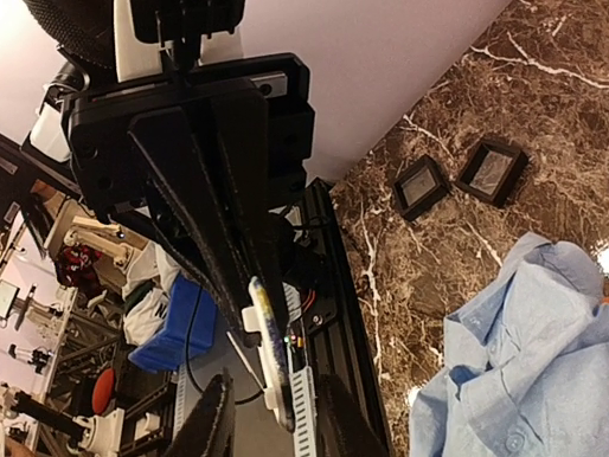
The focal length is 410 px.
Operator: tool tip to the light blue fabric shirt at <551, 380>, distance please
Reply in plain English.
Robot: Straight-line range from the fingertips to the light blue fabric shirt at <551, 380>: 185 millimetres.
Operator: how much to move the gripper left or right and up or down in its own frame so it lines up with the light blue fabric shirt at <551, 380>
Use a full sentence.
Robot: Aligning the claw with the light blue fabric shirt at <551, 380> in gripper coordinates takes 155 millimetres to the right and 88 millimetres down.
